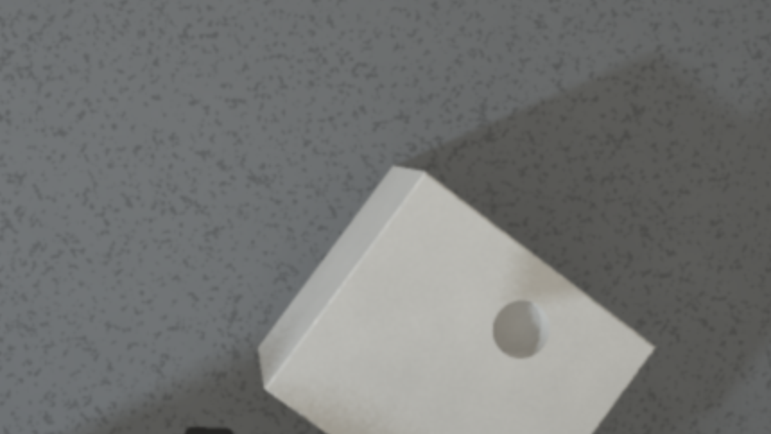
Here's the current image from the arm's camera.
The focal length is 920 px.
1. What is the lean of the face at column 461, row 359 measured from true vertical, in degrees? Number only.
90
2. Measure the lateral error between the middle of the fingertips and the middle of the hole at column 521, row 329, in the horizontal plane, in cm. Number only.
3.2
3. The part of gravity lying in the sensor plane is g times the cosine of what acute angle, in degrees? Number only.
79
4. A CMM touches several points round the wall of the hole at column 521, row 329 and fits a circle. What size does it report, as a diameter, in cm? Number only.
1.2
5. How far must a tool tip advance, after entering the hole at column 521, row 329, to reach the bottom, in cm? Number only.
0.5
